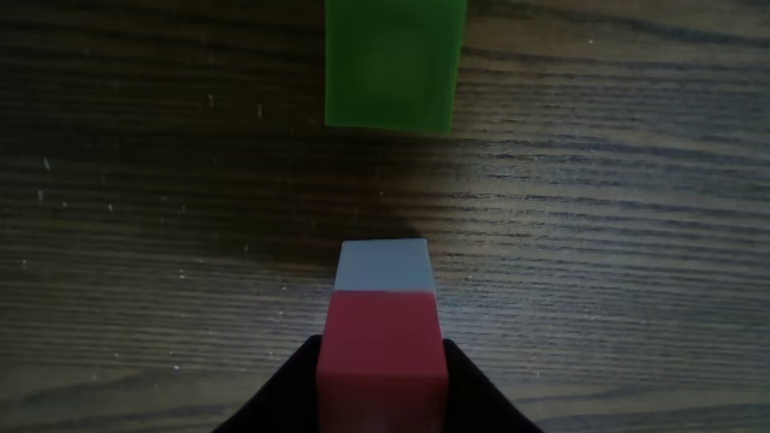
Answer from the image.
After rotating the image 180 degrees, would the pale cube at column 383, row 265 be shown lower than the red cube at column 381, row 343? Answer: Yes
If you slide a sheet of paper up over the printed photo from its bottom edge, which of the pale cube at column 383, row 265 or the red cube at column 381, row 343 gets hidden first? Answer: The red cube
